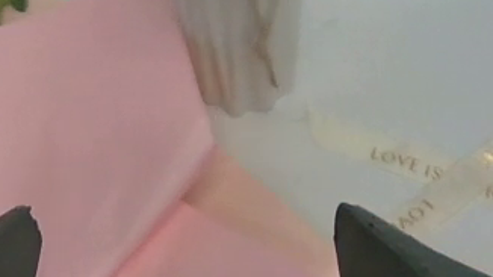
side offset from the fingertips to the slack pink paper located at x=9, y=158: 14 centimetres to the left
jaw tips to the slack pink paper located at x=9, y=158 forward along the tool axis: 20 centimetres
